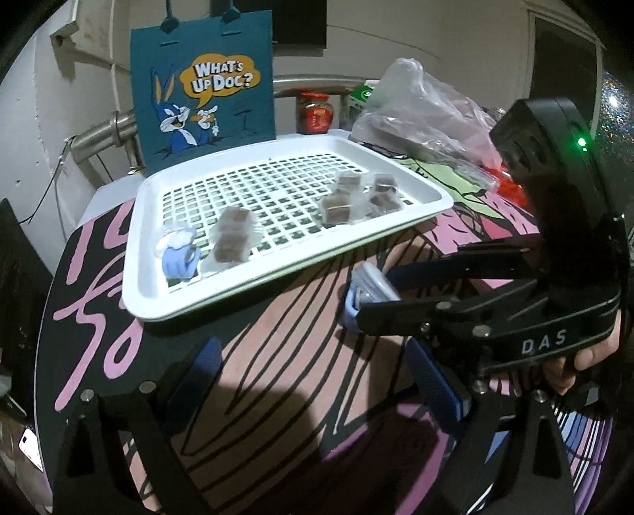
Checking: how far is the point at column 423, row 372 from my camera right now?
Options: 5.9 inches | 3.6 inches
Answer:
3.6 inches
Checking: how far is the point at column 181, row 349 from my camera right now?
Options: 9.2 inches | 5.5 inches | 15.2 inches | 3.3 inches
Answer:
5.5 inches
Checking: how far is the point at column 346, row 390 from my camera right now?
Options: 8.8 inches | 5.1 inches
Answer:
5.1 inches
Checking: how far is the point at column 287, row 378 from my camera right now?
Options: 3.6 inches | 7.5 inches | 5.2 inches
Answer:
5.2 inches
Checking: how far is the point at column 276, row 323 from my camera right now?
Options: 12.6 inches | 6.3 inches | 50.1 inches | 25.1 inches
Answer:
6.3 inches
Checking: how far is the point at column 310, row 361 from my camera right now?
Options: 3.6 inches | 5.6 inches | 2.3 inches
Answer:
5.6 inches
